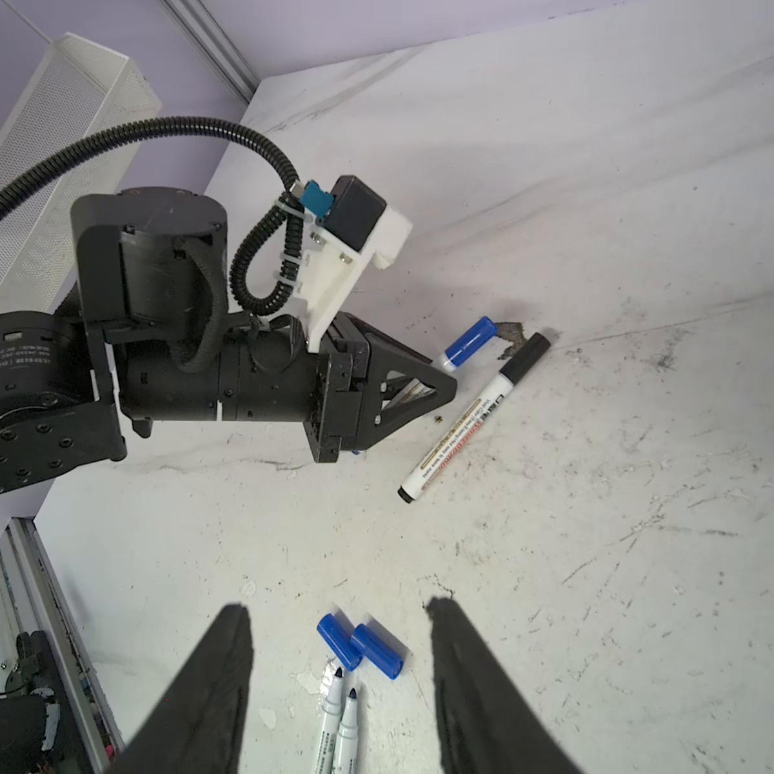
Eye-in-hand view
Q1. If the robot shifts sideways to the camera's right, does it go away from or toward the black cap at (x=536, y=345)?
A1. Toward.

Q2. Which direction, right or left, would you tug the black cap at (x=536, y=345) to get it farther from the middle of the image?
A2. Right.

Q3. From the camera's view, is it false that the blue pen cap at (x=476, y=337) is to the left of the gripper?
A3. Yes.

